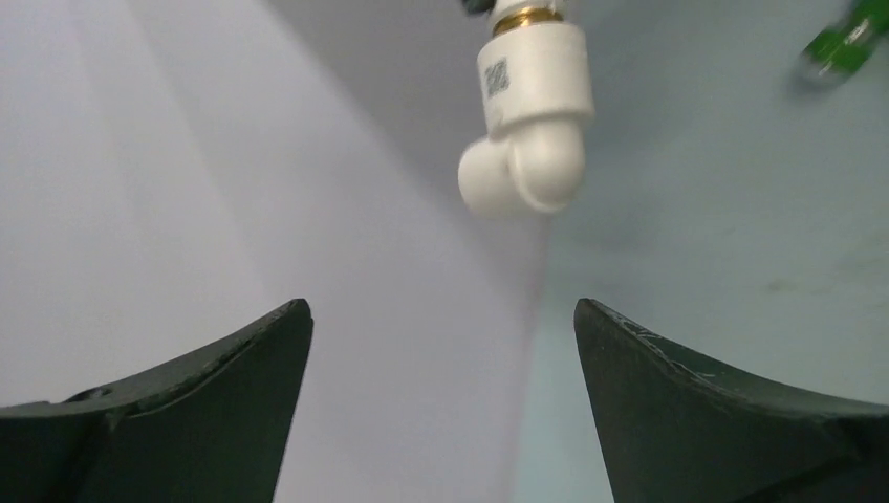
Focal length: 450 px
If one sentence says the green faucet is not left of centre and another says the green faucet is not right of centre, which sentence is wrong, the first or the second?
the second
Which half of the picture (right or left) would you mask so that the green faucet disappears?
right
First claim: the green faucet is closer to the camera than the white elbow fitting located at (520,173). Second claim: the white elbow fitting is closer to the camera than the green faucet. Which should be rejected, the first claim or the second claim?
the first claim
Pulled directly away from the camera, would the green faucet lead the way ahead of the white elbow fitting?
yes
